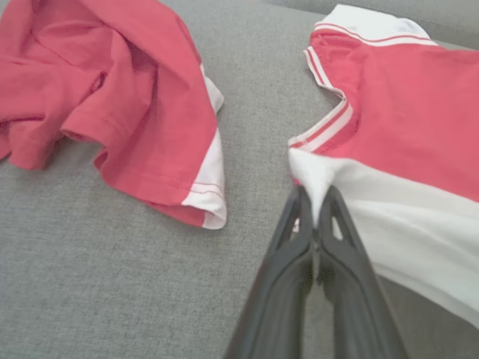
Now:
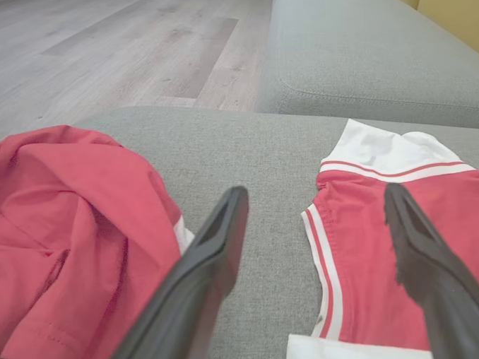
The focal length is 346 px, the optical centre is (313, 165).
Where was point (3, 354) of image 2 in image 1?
[63, 127]
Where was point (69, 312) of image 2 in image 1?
[115, 107]
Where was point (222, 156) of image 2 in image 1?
[234, 30]
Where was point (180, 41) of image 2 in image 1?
out of view
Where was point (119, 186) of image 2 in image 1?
[149, 25]
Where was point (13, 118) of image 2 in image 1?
out of view
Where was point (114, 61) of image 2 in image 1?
out of view
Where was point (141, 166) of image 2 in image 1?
[168, 12]
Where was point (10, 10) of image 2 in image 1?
out of view
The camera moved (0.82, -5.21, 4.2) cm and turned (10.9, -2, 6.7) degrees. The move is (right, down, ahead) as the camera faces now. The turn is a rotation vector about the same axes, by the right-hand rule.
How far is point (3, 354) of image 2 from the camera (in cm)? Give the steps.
Same point in image 1: (63, 127)
Lens distortion: too large to triangulate
Estimated depth ≈ 14.1 cm
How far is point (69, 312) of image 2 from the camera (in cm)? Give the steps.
Same point in image 1: (115, 107)
Lens distortion: too large to triangulate
Estimated depth ≈ 16.0 cm
